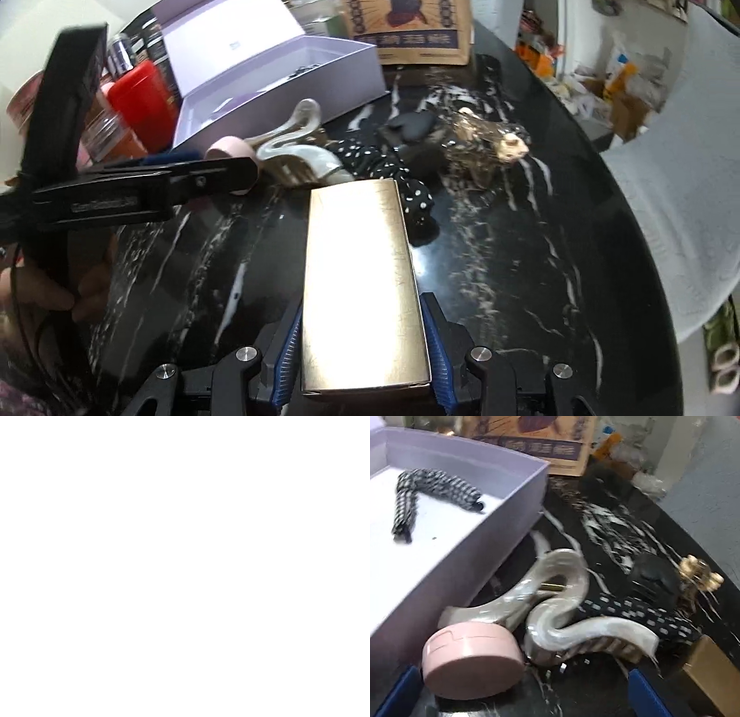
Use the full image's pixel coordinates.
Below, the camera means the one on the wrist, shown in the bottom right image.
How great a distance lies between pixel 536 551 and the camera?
22.9 cm

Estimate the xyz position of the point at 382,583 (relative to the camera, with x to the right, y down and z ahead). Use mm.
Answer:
(-125, 10, 167)

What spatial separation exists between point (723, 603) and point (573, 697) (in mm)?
197

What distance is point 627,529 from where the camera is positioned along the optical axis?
0.287 meters

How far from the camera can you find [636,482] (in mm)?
1570

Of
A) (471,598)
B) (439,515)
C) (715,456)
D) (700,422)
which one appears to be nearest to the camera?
(471,598)

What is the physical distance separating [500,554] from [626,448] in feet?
6.145

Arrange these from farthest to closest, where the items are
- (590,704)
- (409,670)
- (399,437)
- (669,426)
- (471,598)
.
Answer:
(669,426) > (399,437) > (471,598) > (590,704) > (409,670)

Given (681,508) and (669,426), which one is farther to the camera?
(669,426)

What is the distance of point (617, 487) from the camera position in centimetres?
36.0

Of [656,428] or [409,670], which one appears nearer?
[409,670]

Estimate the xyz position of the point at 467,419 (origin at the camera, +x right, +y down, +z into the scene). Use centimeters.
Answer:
(-8.9, -16.2, 25.1)

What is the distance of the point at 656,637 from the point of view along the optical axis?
0.149m

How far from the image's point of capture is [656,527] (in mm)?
310

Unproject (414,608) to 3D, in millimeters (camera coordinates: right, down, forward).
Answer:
(-66, 19, 114)

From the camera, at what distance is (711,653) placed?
143mm

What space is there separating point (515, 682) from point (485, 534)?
89 millimetres

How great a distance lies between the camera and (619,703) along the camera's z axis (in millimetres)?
151

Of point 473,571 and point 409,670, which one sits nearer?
point 409,670

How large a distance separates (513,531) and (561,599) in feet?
0.259

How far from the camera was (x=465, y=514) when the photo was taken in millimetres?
240

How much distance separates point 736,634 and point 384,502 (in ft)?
1.248
